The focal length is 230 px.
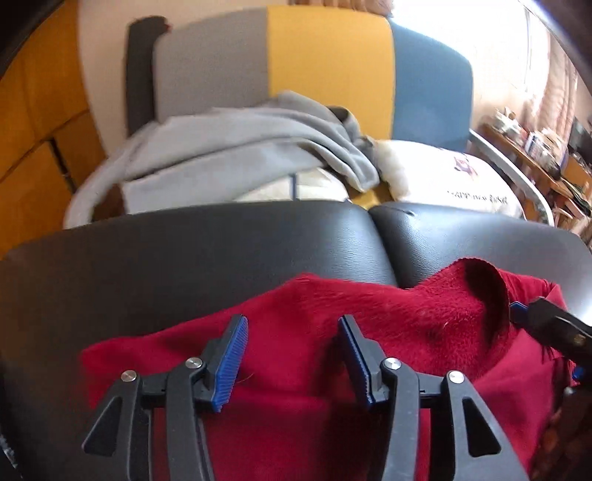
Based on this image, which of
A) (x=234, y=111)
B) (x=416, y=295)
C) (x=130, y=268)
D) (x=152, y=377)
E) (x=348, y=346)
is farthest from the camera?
(x=234, y=111)

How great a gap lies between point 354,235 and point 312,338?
4.35 inches

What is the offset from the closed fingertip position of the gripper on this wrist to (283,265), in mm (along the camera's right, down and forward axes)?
(-6, -27, 48)

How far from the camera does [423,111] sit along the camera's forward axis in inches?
21.26

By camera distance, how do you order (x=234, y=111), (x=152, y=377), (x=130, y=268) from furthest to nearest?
(x=234, y=111) → (x=130, y=268) → (x=152, y=377)

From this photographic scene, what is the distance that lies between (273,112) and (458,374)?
0.57m

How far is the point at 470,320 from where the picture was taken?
0.12 metres

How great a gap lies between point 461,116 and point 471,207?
458mm

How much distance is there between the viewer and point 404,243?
19.4cm

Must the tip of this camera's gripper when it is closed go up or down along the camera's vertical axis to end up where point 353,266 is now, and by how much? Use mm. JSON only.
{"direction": "up", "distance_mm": 26}

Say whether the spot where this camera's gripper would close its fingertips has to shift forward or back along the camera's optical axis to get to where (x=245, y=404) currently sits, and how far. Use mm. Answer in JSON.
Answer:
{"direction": "back", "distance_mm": 29}

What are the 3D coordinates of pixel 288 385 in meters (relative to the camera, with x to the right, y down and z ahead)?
(-0.001, 0.070, 0.108)

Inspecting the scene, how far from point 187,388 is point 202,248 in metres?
0.14

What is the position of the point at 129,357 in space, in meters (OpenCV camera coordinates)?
(-0.108, 0.068, 0.112)

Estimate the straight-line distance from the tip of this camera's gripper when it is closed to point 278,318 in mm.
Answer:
8

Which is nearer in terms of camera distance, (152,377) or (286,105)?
(152,377)

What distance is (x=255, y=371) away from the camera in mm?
112

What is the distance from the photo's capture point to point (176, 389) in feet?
0.20

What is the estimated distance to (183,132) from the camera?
1.436 ft

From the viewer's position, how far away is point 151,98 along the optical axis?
0.53 meters

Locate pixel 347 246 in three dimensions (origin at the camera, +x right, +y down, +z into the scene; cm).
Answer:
(4.8, -0.8, 19.1)

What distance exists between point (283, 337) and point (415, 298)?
92 mm

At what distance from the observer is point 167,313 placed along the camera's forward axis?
0.492ft

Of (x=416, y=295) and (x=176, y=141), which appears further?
(x=176, y=141)

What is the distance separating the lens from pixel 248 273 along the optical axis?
0.17 m

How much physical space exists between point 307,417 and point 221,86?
74.9 centimetres

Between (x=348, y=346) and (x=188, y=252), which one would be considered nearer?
(x=348, y=346)
